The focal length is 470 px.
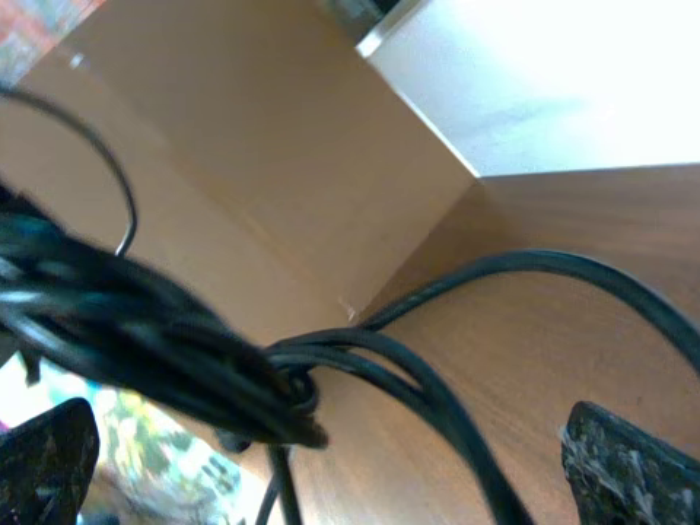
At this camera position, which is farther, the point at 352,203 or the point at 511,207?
the point at 352,203

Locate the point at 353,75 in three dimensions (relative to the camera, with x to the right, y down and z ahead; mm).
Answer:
(7, -386, 973)

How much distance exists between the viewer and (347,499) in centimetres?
64.3

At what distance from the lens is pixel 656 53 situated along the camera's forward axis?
1.693 feet

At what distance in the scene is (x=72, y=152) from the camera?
844 millimetres

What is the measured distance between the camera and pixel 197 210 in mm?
911

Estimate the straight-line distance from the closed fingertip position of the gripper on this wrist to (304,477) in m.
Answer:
0.735

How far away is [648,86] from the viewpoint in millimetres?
558

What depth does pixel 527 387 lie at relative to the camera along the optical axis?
0.550 metres

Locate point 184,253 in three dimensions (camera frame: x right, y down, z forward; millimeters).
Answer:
(-323, -18, 913)

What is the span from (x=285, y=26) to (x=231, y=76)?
148 mm

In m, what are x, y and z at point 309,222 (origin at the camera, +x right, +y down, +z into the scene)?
(-0.083, -0.083, 0.975)

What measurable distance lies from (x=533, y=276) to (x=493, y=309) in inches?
2.86

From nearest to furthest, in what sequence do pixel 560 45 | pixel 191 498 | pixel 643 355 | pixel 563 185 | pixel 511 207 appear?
pixel 643 355 → pixel 560 45 → pixel 563 185 → pixel 511 207 → pixel 191 498

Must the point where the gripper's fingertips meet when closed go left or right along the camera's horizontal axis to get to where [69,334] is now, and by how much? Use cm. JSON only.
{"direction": "left", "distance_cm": 4.7}

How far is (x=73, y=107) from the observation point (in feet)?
2.738

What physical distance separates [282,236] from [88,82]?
454 mm

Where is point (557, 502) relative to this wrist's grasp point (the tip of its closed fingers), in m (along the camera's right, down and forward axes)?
(0.190, 0.181, 0.336)

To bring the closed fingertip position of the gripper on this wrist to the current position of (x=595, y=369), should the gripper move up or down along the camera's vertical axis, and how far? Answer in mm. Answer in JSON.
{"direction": "down", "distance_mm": 77}

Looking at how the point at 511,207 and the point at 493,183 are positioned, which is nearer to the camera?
the point at 511,207

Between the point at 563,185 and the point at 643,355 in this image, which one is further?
the point at 563,185

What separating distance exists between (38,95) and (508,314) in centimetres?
87.2

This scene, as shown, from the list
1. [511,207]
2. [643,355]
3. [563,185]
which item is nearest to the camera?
[643,355]

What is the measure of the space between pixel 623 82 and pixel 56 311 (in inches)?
26.19

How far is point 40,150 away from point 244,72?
40.1 centimetres

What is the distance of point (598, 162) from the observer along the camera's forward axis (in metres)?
0.733

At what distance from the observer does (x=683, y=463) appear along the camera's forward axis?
0.069 meters
